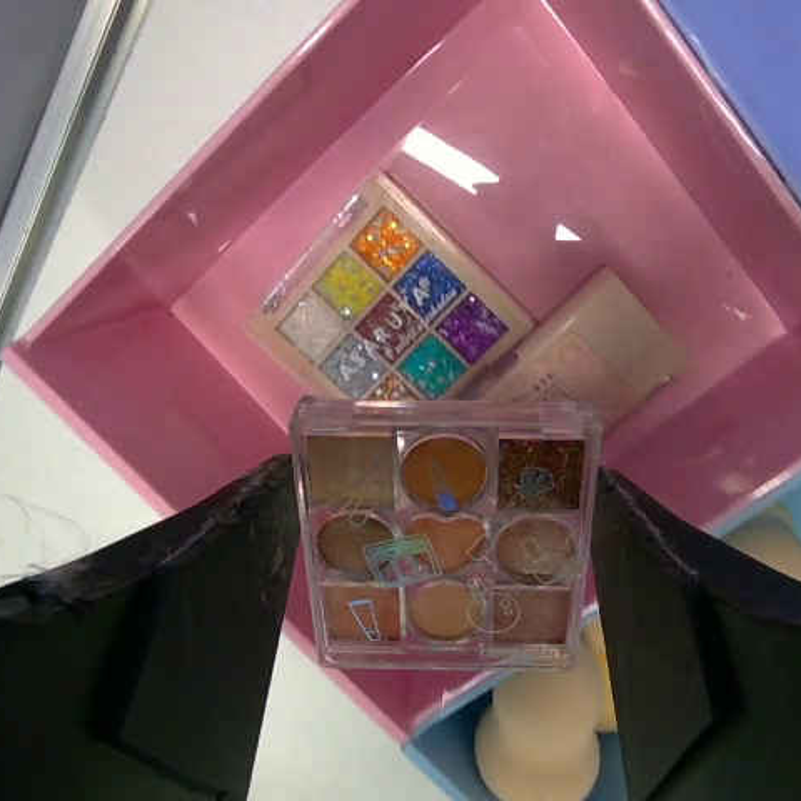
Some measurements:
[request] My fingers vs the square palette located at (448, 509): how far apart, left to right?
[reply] Right by 0.1 centimeters
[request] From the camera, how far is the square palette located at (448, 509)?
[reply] 13.9 centimeters
